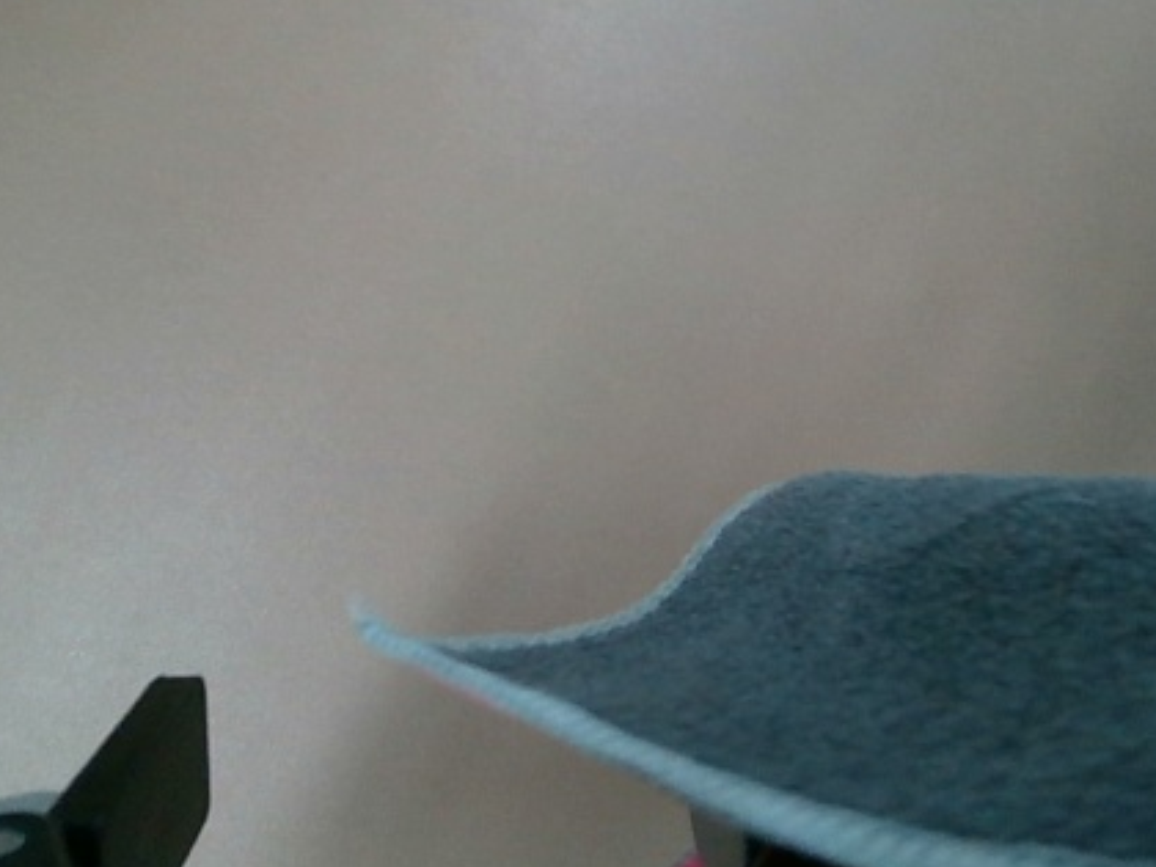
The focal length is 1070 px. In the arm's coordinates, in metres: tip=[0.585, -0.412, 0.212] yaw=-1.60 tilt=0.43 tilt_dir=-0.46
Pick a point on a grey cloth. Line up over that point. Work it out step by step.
Grey cloth: pixel (1080, 711)
Where the gripper would land: (375, 683)
Error right in the image ≈ 0.081 m
Error up in the image ≈ 0.000 m
Image right, in the arm's axes = (cos(yaw), sin(yaw)) = (cos(-1.60), sin(-1.60)) = (-0.029, -1.000)
Image up, in the arm's axes = (-sin(yaw), cos(yaw)) = (1.000, -0.029)
Move = error right * image right + error up * image up = 0.081 * (-0.029, -1.000) + 0.000 * (1.000, -0.029) = (-0.002, -0.081) m
Goal = tip + move = (0.585, -0.412) + (-0.002, -0.081) = (0.583, -0.493) m
Length of the move = sqrt((-0.002)^2 + (-0.081)^2) = 0.081 m
Lined up before the move (within 0.02 m)? 0.081 >= 0.02, so no
